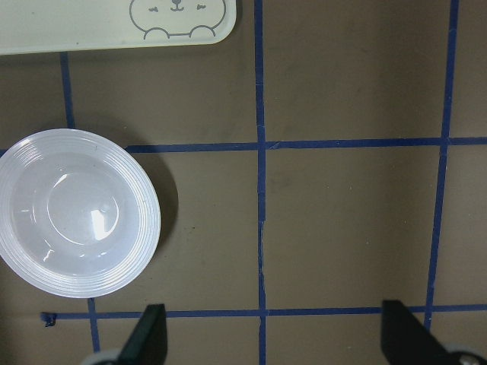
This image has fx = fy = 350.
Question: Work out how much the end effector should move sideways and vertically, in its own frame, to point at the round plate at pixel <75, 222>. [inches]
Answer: Left by 9.5 in; down by 1.2 in.

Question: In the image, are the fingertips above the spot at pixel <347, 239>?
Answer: No.

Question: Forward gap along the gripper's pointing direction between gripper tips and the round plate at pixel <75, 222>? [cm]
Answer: Approximately 31.6 cm.

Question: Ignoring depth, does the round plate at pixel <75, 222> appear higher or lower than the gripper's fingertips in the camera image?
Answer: Higher.

